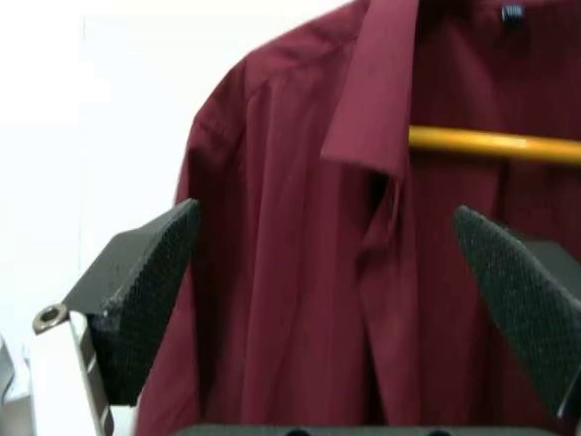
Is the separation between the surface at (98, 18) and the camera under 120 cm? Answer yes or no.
Yes
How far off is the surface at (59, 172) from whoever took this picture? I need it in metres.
0.477
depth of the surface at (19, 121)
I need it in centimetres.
45.2
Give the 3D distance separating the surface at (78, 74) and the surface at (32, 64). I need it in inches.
2.1
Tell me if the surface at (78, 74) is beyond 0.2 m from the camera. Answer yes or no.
Yes
